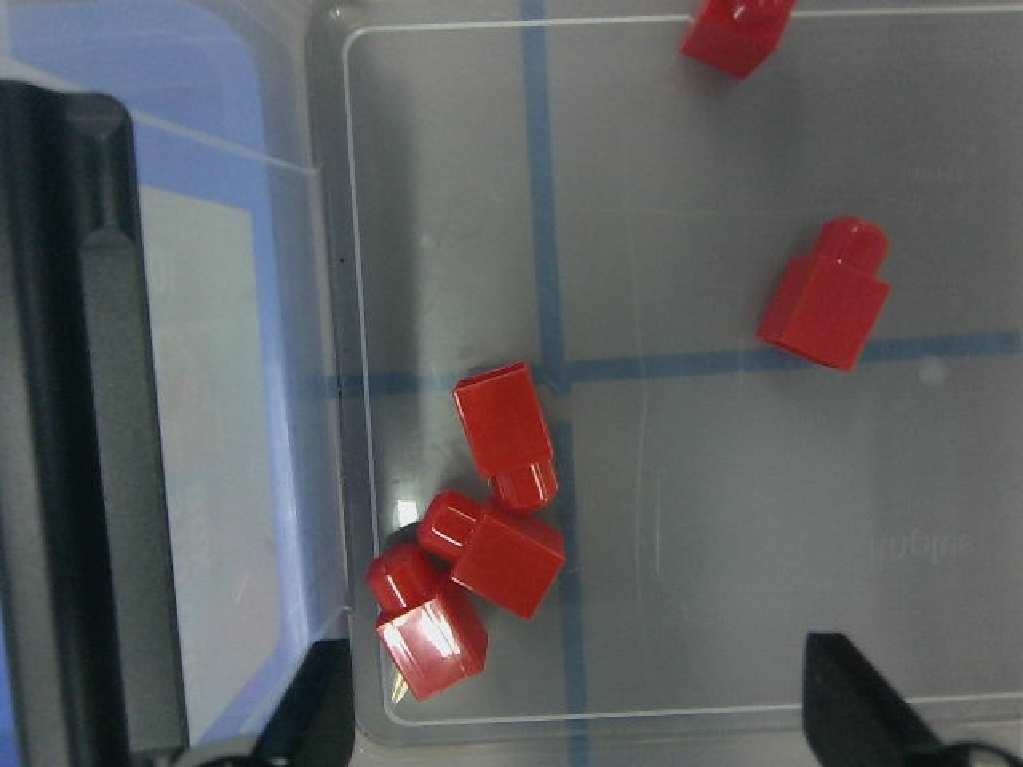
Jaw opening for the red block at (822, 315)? 0.040 m
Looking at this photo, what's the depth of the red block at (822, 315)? 0.301 m
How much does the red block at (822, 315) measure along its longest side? 0.059 m
